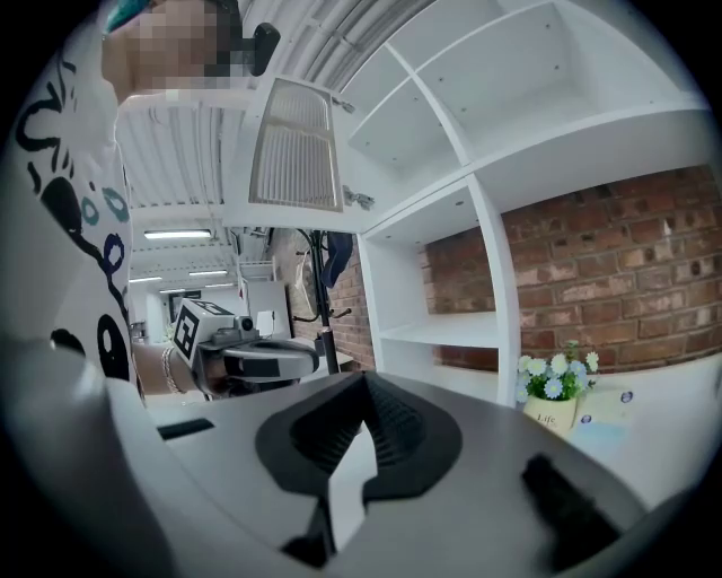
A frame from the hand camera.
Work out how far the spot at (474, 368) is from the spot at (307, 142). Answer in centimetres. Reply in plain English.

Straight-line distance, the spot at (474, 368) to the spot at (307, 142): 85.1 centimetres.

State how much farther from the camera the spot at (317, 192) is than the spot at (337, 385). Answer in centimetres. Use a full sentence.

The front-to-back separation from the spot at (337, 385) back to the spot at (317, 192) is 27.5 centimetres.

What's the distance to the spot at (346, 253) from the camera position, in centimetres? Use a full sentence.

From the viewpoint of this photo, the spot at (346, 253) is 69.5 centimetres away.

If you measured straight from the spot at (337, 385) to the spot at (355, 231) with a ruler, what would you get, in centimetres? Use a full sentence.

In the real scene, the spot at (337, 385) and the spot at (355, 231) are separated by 37.7 centimetres, point to point.

